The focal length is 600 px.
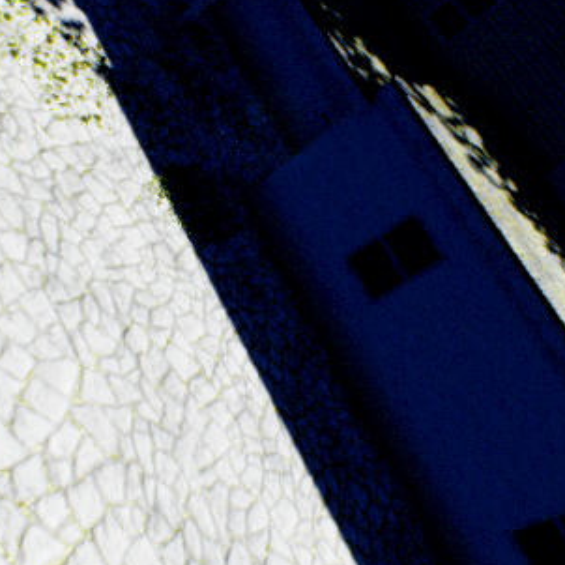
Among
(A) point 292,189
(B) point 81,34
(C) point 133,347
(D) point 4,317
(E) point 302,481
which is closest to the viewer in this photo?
(D) point 4,317

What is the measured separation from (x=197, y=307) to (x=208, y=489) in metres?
2.49

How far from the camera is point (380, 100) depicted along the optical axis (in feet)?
34.0

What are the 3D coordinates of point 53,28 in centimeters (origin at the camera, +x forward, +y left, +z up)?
(887, 358, 396)

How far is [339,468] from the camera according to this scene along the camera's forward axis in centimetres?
880

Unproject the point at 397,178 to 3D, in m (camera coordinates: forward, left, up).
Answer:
(10.30, -1.94, 1.80)

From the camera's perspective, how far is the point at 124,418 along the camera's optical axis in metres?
5.89

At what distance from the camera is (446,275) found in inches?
395

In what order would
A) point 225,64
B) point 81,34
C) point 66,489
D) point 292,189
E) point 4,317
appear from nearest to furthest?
point 66,489, point 4,317, point 81,34, point 292,189, point 225,64

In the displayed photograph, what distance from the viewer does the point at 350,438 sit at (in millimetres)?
9588

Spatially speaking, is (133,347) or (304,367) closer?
(133,347)

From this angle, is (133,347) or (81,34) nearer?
(133,347)

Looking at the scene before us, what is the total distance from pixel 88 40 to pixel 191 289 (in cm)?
488

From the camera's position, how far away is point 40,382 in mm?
5280

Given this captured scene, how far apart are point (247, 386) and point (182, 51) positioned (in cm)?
859

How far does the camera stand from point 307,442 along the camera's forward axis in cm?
847

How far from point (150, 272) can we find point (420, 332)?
16.0 feet

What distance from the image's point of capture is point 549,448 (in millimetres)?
9487

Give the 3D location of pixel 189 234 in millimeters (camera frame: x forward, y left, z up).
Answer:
(8841, 1405, 729)

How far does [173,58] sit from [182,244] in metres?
5.79

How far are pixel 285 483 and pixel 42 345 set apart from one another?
3.56 meters

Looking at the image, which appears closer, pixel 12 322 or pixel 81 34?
pixel 12 322

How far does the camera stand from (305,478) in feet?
26.1
